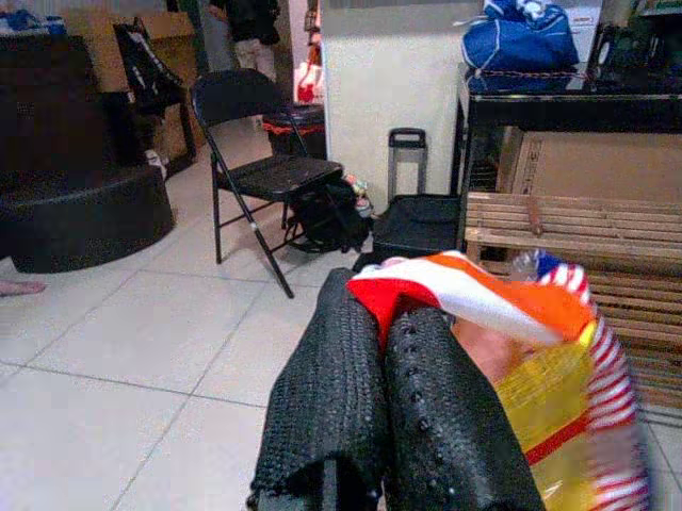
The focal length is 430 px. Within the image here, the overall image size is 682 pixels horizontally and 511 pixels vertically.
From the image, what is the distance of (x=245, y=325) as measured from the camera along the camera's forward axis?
134.0 cm

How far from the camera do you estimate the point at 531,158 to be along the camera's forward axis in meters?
1.004

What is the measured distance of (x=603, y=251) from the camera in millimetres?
791

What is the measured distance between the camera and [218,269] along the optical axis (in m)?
1.638

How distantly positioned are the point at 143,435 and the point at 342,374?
113.4 cm

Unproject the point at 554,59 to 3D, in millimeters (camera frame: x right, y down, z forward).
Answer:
(600, -540, 1194)

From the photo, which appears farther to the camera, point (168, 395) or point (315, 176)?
point (315, 176)

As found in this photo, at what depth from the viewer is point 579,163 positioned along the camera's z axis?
986 mm

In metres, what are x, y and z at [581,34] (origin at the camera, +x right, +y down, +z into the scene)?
(0.752, -0.678, 1.328)

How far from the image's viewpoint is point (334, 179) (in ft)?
4.968

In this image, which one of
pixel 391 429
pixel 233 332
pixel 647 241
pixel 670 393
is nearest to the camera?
pixel 391 429

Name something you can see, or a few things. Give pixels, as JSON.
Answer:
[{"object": "crumpled red-and-yellow snack wrapper", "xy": [532, 374]}]

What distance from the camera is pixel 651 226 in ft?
2.843

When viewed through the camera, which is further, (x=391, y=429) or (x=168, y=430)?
(x=168, y=430)

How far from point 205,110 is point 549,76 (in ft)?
3.391

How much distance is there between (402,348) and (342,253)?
1633 mm

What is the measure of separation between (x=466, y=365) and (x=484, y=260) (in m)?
1.115

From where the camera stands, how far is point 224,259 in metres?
1.708
